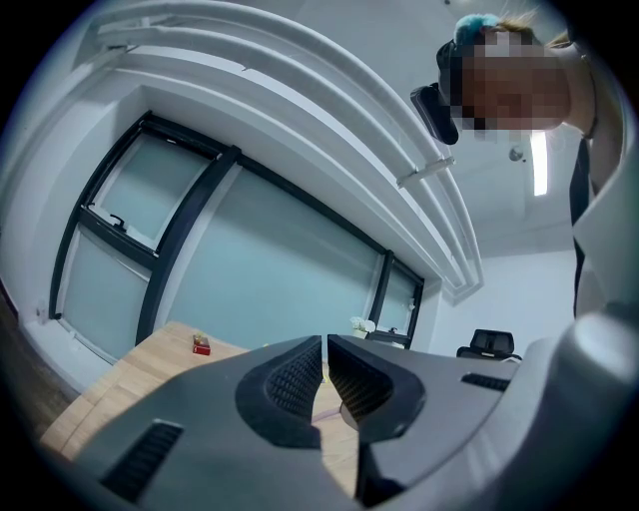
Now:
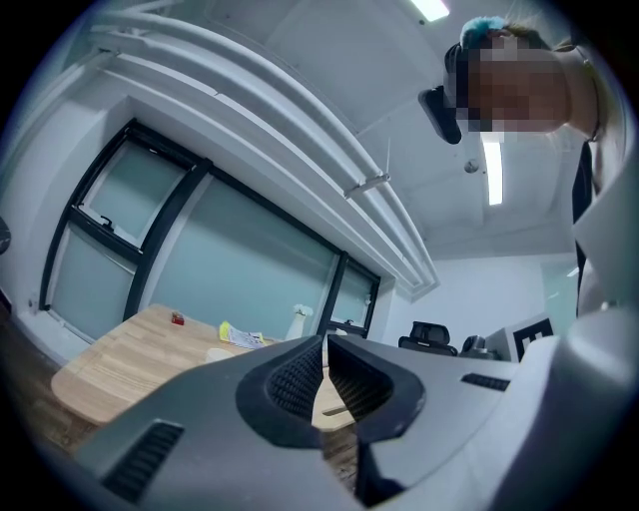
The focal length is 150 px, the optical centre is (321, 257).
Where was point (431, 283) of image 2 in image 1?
[475, 284]
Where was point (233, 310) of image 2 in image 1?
[269, 323]
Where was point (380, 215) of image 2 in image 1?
[435, 206]
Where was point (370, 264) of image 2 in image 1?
[416, 265]
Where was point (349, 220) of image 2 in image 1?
[398, 213]
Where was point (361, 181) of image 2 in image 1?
[420, 166]
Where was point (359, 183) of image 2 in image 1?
[417, 168]
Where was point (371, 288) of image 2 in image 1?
[415, 292]
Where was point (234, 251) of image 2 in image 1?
[269, 252]
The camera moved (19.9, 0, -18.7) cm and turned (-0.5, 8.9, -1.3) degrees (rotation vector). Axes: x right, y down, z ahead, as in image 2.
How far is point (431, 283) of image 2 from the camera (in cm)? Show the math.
Same point in image 1: (475, 284)
Lens distortion: too large to triangulate
Estimated depth ≈ 238.1 cm
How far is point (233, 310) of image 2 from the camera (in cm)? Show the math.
Same point in image 1: (269, 323)
Lens distortion: too large to triangulate
Estimated depth ≈ 103.1 cm
